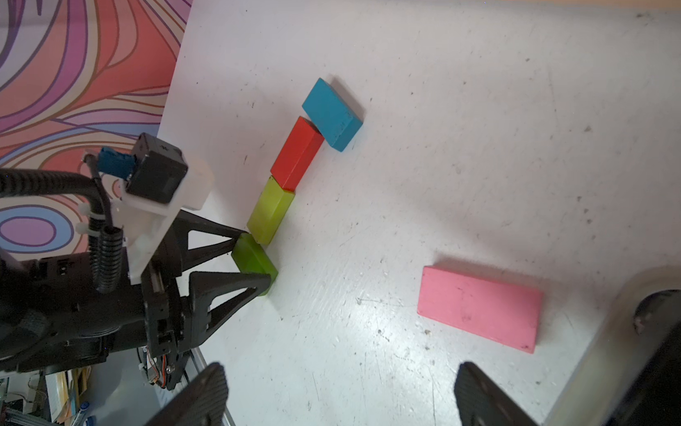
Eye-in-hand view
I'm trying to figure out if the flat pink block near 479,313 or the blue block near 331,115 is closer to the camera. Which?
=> The flat pink block
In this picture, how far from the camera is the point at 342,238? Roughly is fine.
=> ~23 centimetres
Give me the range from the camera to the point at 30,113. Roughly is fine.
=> ~44 centimetres
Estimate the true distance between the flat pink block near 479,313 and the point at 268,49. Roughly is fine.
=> ~34 centimetres
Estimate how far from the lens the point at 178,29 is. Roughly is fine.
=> ~52 centimetres
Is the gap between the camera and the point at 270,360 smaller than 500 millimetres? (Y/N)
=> Y
